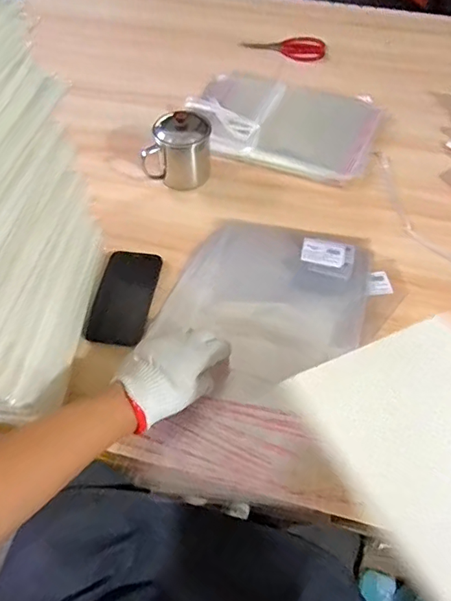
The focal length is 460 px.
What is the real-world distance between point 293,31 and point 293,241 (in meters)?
0.605

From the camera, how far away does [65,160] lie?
47.2 cm

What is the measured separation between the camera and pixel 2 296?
1.277 feet

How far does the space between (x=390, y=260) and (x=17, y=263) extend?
0.506 m

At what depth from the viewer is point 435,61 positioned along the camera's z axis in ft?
3.282

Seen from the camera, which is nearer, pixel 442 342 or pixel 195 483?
pixel 442 342

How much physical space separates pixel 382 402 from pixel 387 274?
294 mm

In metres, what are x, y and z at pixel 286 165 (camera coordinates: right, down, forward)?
(0.103, -0.229, 0.781)

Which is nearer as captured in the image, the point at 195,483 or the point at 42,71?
the point at 195,483

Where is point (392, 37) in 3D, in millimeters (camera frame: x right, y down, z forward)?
(374, -588, 1031)

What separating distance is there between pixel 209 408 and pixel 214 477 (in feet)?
0.255

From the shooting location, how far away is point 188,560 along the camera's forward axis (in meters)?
0.555

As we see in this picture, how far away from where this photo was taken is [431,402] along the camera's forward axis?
41.3 cm

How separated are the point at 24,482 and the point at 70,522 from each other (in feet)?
0.653

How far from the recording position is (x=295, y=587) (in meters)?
0.512

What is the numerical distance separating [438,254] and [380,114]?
0.341m

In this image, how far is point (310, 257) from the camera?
672 mm

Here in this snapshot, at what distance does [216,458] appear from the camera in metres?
0.520

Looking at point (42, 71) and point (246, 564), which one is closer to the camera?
point (246, 564)

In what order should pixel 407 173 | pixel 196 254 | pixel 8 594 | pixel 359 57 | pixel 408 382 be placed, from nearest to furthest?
pixel 408 382 < pixel 8 594 < pixel 196 254 < pixel 407 173 < pixel 359 57

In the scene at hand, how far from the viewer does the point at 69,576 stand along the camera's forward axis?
0.512 meters

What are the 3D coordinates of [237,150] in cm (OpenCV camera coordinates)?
(2.1, -25.8, 79.3)

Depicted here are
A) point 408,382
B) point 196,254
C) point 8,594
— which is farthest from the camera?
point 196,254
